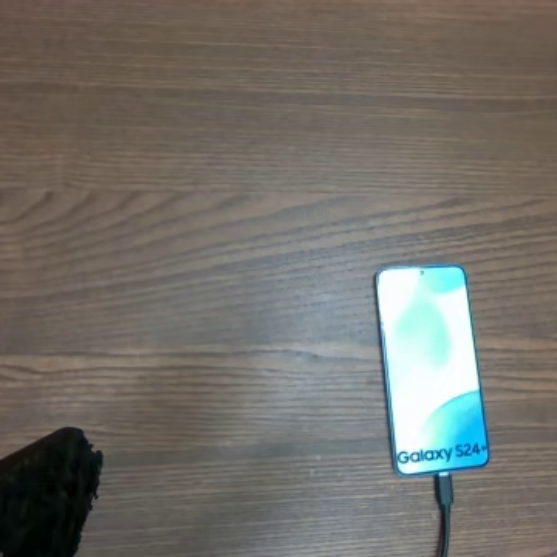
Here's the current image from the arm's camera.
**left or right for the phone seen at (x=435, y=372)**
Right.

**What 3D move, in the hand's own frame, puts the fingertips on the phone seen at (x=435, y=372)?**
Right by 2.9 inches; down by 6.4 inches; forward by 9.7 inches.

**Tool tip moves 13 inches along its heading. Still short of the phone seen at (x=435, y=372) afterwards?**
No.

